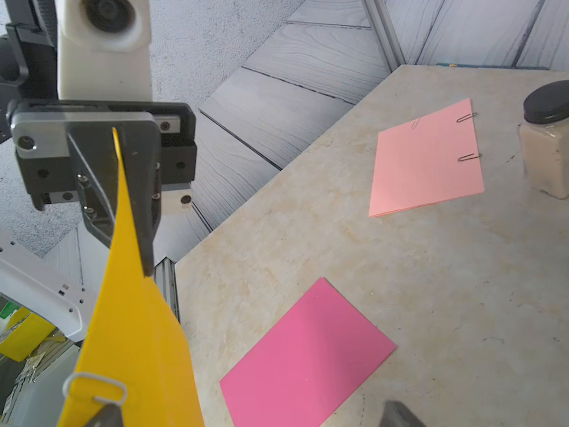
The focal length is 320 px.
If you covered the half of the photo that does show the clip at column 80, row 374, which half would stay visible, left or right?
Right
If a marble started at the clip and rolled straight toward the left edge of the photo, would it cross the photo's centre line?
No
